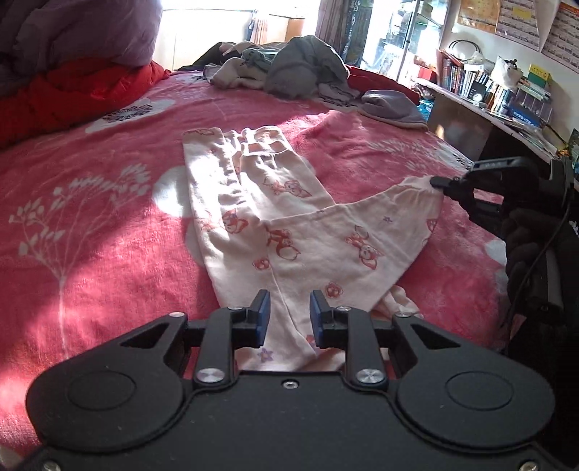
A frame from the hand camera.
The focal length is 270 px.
What depth does the camera see the spot at pixel column 287, row 110 at?
Answer: 55.1 centimeters.
What depth does the camera see the spot at pixel column 283, row 296 at?
Answer: 20.9 centimeters.
What depth does the camera see the spot at pixel column 169, row 55 at?
Answer: 249.1 centimeters.
What depth does the camera see the spot at pixel column 489, row 226 at?
Answer: 27.9 centimeters.
What depth does the camera see the spot at pixel column 179, row 42 at?
Answer: 244.4 centimeters.
What depth does the camera see the spot at pixel column 259, row 318 at?
Answer: 10.3 centimeters.
I need to know: is the spot at pixel column 330, row 77 over 110 centimeters from the camera?
Answer: No.
